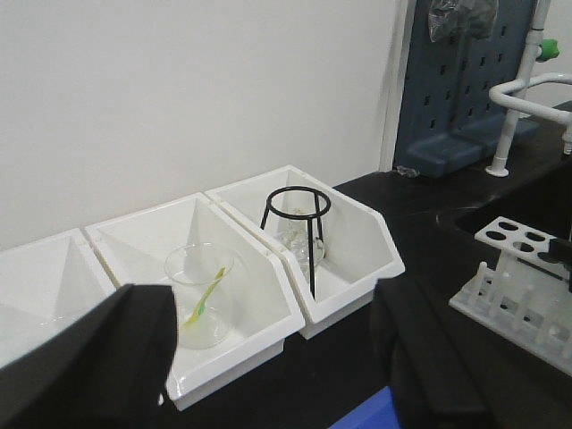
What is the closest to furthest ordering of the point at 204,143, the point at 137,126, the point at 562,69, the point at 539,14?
the point at 137,126 < the point at 204,143 < the point at 539,14 < the point at 562,69

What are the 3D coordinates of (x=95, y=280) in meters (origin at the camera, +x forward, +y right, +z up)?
(0.459, -0.187, -0.087)

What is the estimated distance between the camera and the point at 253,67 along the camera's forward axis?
659mm

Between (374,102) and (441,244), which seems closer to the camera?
(441,244)

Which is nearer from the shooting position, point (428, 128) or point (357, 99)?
point (357, 99)

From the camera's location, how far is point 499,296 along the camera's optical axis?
53.5 centimetres

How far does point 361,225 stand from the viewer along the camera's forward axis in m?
0.582

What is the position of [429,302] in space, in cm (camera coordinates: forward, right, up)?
(11.2, 3.9, -2.7)

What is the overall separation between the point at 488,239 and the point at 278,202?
0.270 meters

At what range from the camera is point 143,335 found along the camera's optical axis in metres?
0.101

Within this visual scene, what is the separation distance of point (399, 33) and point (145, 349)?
0.825 metres

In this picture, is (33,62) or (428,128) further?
(428,128)

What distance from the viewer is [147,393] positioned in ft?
0.312

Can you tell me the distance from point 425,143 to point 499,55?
277 millimetres

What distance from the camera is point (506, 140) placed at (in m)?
0.892

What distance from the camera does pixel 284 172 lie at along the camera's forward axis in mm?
686

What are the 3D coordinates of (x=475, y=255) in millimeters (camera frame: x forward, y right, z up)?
(678, 306, -91)

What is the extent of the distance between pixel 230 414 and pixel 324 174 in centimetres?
50.3

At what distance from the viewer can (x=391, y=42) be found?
2.673 ft

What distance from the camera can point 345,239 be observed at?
0.614 metres

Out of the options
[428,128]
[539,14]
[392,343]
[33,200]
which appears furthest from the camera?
[428,128]

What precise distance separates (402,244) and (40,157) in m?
0.527

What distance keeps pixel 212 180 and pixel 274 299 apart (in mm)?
271
